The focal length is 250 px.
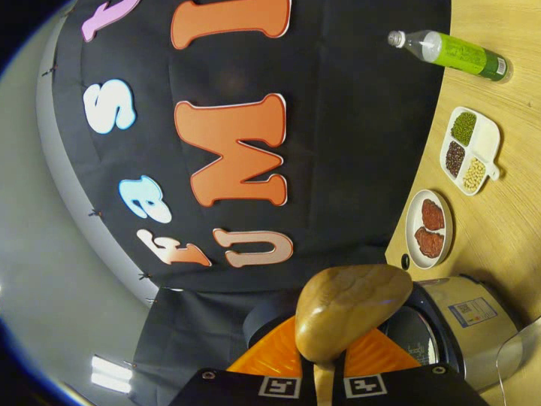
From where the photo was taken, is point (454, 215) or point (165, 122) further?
point (165, 122)

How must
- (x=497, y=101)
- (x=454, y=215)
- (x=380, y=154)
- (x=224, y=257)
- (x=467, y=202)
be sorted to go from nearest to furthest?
(x=497, y=101), (x=467, y=202), (x=454, y=215), (x=380, y=154), (x=224, y=257)

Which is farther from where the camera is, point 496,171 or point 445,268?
point 445,268

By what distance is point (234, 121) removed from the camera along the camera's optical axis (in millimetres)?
589

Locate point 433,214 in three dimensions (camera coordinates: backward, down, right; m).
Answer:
(-0.489, 0.033, 0.393)

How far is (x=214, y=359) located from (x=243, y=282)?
586 mm

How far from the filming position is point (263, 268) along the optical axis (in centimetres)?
105.7

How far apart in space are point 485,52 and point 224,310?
130.3cm

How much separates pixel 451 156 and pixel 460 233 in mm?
196

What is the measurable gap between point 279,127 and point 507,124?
51.1 centimetres

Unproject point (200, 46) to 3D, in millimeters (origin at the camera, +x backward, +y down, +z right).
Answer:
(-451, -423, -197)

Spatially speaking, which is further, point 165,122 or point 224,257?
point 224,257

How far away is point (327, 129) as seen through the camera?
0.577m

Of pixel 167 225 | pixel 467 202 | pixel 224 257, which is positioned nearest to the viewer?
pixel 467 202

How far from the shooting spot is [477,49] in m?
0.174

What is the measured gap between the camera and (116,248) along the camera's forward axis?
1.144 metres

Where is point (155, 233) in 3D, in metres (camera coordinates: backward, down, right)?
(-0.949, 0.144, -0.503)

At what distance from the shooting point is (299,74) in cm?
48.6

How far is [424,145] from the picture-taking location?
0.560 m

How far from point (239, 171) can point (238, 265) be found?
527 mm

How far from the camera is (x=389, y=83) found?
1.513ft

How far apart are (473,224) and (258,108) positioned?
571 millimetres

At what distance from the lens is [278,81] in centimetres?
50.4
